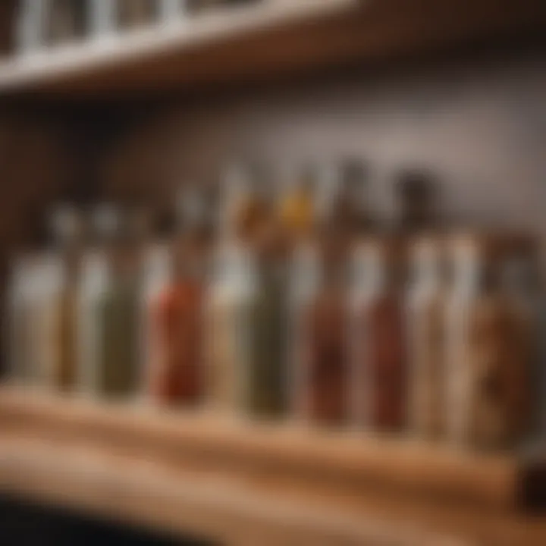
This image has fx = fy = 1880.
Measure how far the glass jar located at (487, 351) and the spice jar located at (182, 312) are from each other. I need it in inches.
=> About 9 inches
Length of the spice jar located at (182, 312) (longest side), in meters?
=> About 0.13 meters
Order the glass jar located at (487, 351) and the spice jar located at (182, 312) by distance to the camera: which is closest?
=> The glass jar
